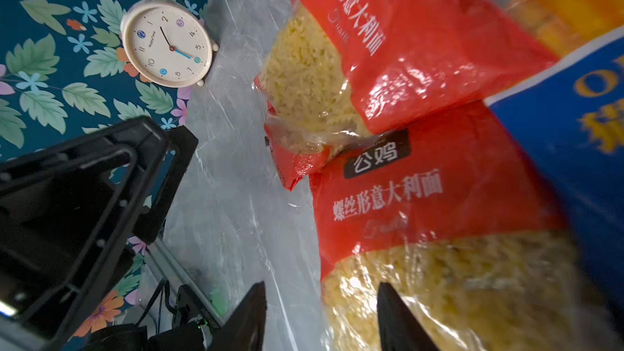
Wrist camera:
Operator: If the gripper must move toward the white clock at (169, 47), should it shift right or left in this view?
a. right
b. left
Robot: b.
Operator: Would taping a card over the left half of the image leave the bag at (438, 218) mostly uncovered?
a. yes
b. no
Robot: a.
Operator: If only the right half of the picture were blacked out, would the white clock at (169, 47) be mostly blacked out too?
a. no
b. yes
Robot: a.
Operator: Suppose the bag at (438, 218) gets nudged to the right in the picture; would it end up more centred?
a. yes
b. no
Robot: b.
